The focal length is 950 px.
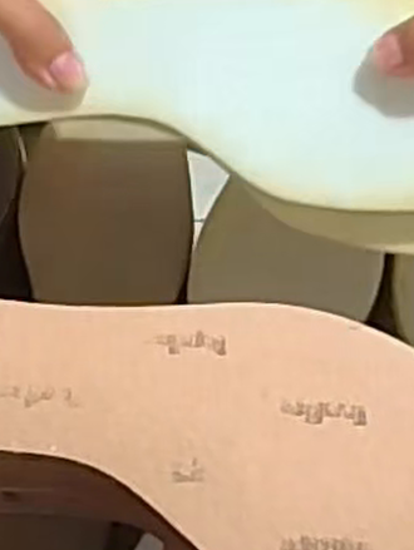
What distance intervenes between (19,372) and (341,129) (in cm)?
13.9

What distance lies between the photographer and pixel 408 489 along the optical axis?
29.3cm

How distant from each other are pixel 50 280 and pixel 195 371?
0.566 ft

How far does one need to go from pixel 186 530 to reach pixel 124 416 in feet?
0.123

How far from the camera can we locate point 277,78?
335 mm

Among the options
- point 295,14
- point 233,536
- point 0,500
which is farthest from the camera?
point 0,500

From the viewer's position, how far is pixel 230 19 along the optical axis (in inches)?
13.12

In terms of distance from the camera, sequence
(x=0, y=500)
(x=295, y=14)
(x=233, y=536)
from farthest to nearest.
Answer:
1. (x=0, y=500)
2. (x=295, y=14)
3. (x=233, y=536)

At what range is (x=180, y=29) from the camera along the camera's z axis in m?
0.335

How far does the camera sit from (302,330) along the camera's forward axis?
1.019 ft

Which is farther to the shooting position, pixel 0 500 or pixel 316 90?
pixel 0 500

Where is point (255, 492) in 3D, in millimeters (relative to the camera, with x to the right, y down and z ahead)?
(14, 63, 289)

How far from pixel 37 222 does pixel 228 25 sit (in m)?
0.169

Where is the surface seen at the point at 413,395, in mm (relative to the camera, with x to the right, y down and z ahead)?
(63, 36, 304)

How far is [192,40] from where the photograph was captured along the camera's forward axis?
1.101ft

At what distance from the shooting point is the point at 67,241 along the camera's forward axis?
0.465 metres

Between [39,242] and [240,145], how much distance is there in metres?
0.155

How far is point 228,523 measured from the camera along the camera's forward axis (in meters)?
0.286

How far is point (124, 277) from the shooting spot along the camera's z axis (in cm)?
47.0

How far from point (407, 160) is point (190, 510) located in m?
0.141

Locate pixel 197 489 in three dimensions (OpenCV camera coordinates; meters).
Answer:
(-0.003, 0.063, 0.289)

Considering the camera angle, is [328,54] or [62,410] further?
[328,54]

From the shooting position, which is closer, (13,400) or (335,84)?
(13,400)
